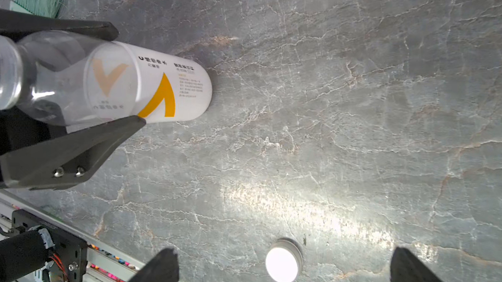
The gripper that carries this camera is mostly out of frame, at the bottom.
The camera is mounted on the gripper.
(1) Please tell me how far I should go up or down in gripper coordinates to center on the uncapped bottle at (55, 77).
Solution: It's 1.8 in up in the gripper's frame.
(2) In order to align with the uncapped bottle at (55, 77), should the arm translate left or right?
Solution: From what I can see, left.
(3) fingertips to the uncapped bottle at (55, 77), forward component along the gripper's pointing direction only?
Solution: 3.1 in from the fingertips.
